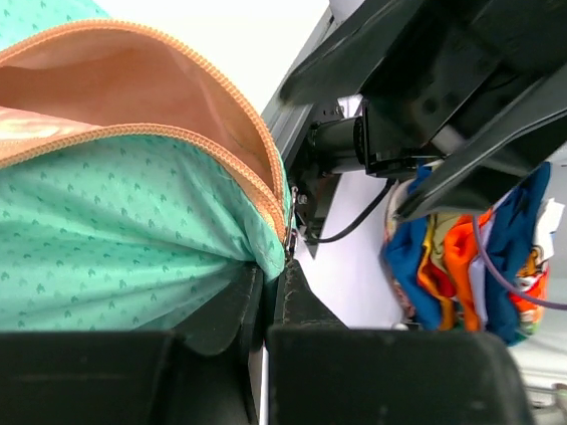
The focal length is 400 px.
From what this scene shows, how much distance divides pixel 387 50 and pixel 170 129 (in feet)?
0.38

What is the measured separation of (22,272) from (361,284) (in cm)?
52.5

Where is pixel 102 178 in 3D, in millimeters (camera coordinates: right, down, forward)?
(-62, -12, 135)

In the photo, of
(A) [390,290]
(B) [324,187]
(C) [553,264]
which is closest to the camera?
(B) [324,187]

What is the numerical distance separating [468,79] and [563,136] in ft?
0.15

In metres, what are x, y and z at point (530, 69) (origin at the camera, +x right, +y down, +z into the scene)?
(0.102, -0.059, 0.161)

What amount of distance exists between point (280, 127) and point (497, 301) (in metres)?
0.50

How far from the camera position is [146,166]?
136 mm

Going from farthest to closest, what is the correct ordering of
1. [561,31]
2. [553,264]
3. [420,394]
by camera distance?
[553,264]
[561,31]
[420,394]

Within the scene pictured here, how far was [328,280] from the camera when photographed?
0.51 m

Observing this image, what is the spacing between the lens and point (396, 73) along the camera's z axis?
0.625ft

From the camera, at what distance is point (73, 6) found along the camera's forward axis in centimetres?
21.1

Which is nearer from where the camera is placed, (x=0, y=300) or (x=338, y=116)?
(x=0, y=300)

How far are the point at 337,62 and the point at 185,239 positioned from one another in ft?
0.28

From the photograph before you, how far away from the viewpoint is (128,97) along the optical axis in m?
0.13

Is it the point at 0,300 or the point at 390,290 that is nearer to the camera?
the point at 0,300

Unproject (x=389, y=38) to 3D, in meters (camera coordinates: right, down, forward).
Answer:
(0.045, -0.073, 0.166)

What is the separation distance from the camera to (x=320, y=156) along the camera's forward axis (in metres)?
0.46

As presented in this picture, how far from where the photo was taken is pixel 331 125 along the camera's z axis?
1.504 ft

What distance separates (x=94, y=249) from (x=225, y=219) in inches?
1.95

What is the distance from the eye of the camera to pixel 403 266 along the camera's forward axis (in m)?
0.68

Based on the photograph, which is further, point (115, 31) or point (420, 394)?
point (115, 31)

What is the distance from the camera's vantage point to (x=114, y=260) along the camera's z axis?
138mm
